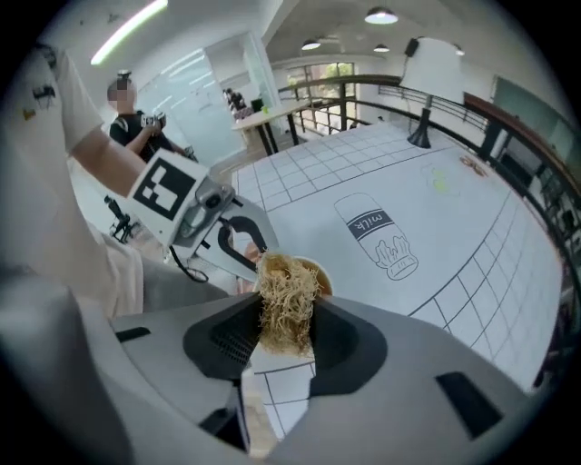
The distance between the camera and the spot at column 374, row 235 comes out to 232 millimeters.
Of the spot at column 397, row 140 and the spot at column 177, row 238, the more distant from the viewpoint is the spot at column 397, row 140.
In this image, the depth of the spot at column 341, row 226 is roughly 262 millimeters.
From where the picture was taken, the spot at column 341, row 240 is about 246 millimeters away.
The depth gap between the spot at column 407, row 300 and the farther spot at column 366, row 244 is 71 millimeters.
